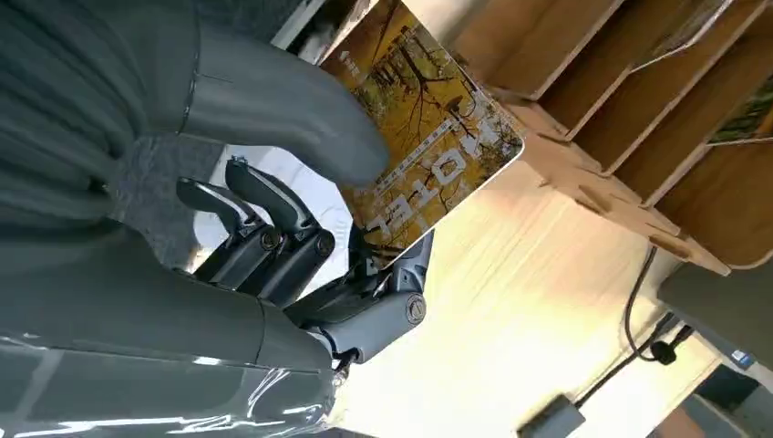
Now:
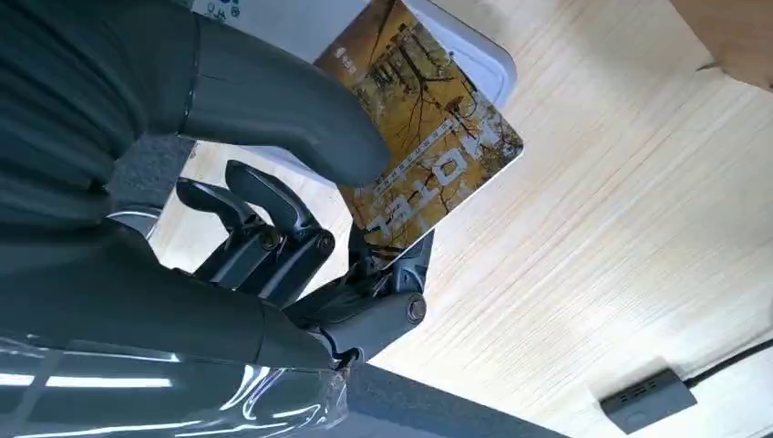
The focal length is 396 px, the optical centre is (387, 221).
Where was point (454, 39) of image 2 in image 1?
hidden
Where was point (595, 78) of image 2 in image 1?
[478, 197]
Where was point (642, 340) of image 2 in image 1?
[539, 374]
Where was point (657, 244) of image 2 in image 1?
[535, 299]
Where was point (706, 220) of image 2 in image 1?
[563, 280]
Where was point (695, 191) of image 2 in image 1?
[552, 261]
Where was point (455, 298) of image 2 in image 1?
[398, 357]
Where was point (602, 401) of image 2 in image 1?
[518, 430]
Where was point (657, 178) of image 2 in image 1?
[527, 255]
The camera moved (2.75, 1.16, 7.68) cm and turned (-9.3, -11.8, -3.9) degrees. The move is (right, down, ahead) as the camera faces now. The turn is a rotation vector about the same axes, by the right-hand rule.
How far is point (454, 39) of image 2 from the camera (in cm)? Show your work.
Match in image 1: hidden, so can't triangulate
Depth by eye ≈ 15.3 cm
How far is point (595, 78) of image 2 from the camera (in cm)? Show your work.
Match in image 1: (478, 197)
Lens distortion: small
With the camera's turn undone = (478, 197) rotated by (9.3, 11.8, 3.9) degrees = (577, 137)
Parallax in y = 137 - 78 = 59 px
Pixels from centre = 137 - 221 = -84 px
Depth = (focal length · move down - pixels from centre · move ahead) / parallax = (396 · 1.16 - (-84) · 7.68) / 59 = (459.36 - (-645.12)) / 59 = 1104.48 / 59 = 18.7 cm
